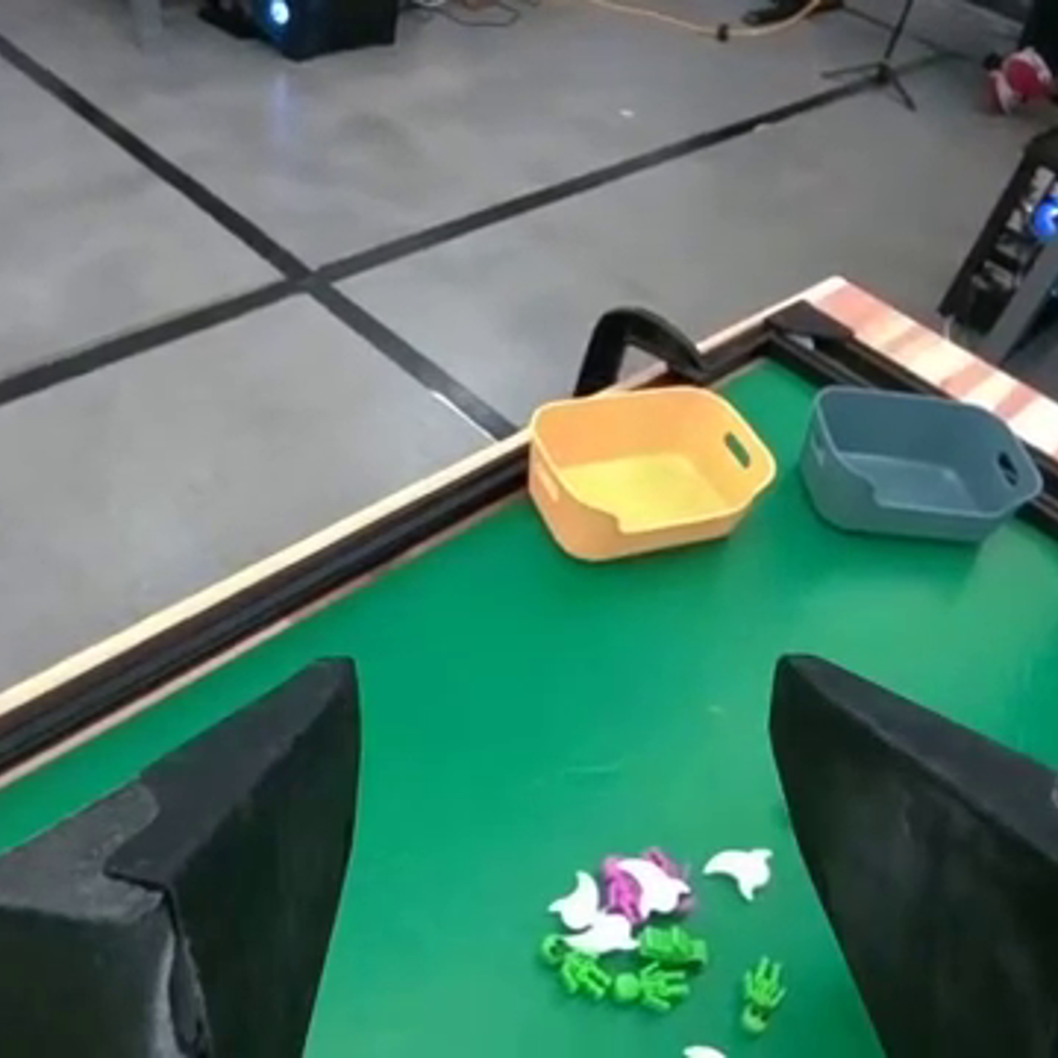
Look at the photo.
The yellow bin length? -> 6.7 in
